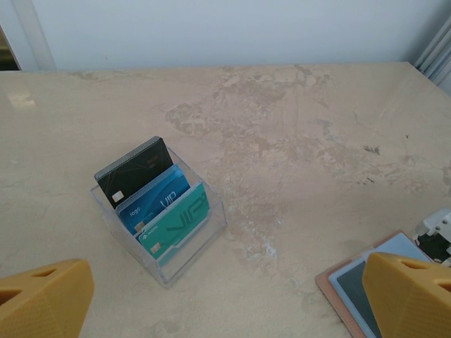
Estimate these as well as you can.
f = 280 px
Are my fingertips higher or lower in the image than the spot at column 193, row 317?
higher
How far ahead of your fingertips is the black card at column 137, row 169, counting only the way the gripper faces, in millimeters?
203
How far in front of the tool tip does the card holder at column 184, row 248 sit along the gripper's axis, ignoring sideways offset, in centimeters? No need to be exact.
17
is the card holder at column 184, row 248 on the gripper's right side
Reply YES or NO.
NO
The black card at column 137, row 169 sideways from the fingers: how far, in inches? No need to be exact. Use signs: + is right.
-4
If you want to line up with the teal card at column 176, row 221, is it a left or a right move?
left
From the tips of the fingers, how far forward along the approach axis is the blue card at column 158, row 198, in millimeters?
187
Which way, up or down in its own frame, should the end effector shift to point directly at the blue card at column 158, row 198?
down
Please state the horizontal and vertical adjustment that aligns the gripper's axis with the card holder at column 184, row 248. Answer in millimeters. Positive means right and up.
(-44, -145)
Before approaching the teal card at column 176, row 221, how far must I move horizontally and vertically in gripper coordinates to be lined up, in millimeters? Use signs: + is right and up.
(-53, -113)
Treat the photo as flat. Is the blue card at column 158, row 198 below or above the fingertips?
above
